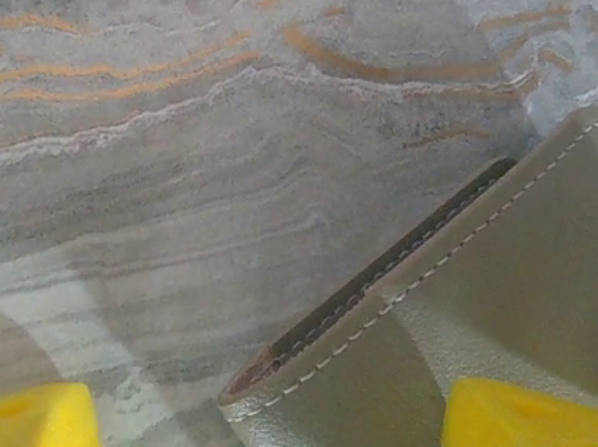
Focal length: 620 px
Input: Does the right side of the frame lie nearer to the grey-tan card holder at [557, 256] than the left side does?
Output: yes
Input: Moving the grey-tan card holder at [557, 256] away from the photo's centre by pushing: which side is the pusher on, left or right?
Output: left
